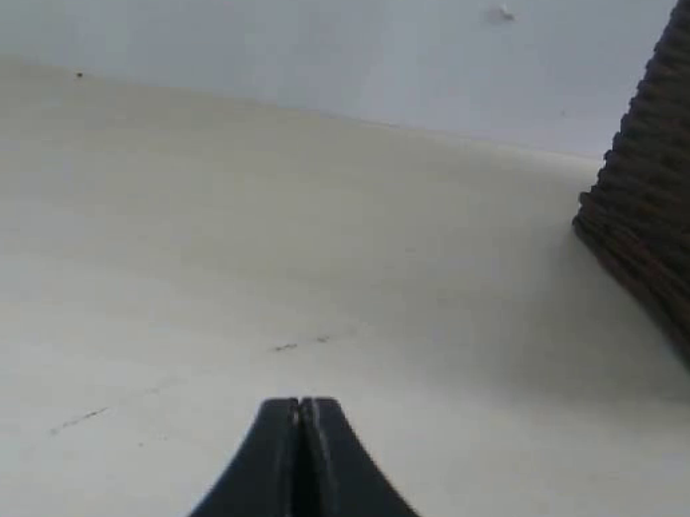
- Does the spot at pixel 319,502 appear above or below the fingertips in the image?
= below
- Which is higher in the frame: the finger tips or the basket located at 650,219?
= the basket located at 650,219
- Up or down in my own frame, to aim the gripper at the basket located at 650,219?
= down
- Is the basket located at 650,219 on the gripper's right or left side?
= right
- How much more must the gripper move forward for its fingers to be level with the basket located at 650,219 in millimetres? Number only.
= 354
